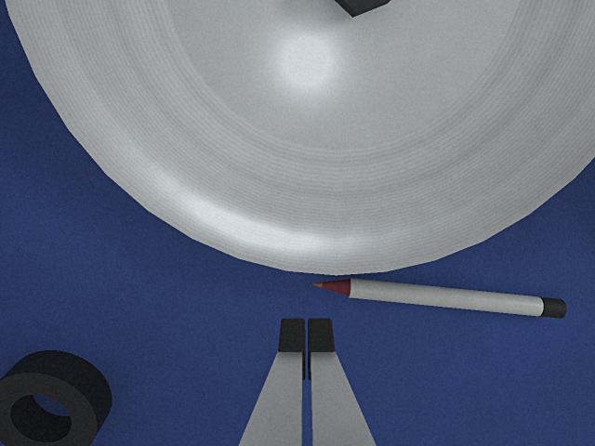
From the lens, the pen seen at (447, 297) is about 210mm away.
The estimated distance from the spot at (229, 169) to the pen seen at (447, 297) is 124mm.
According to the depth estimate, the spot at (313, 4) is 173mm from the camera.
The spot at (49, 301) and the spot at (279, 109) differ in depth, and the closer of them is the spot at (279, 109).
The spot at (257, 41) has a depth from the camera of 178mm.
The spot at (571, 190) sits 202mm from the camera.
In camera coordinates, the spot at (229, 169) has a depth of 188mm.
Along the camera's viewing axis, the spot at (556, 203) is 204mm out.
